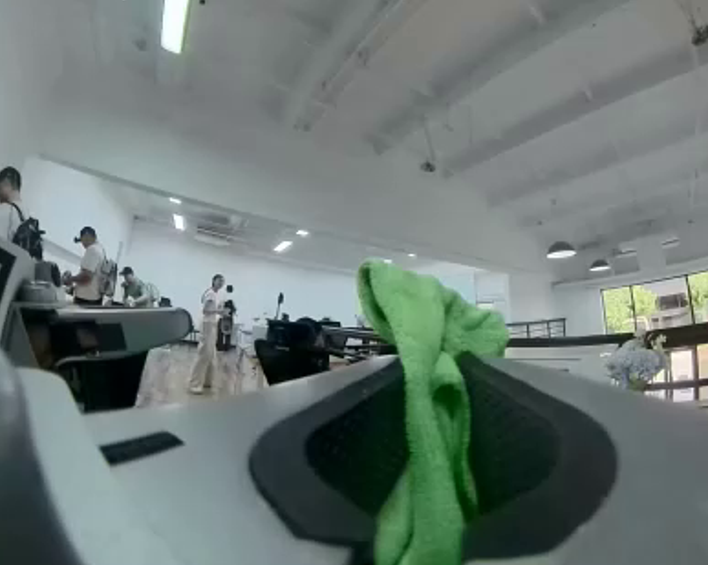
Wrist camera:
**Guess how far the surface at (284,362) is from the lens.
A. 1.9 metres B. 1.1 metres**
A

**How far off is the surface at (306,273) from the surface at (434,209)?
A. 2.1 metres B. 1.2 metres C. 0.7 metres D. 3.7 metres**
D

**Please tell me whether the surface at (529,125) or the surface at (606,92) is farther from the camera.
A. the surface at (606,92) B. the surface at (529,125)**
B

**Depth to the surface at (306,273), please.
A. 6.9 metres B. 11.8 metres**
A

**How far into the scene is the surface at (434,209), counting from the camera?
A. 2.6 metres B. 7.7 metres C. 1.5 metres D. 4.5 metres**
D

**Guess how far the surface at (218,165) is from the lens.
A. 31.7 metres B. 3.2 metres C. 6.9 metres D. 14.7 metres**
B

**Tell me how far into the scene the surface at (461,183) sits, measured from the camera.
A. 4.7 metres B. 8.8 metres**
A

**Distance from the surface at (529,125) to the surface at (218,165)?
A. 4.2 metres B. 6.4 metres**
A

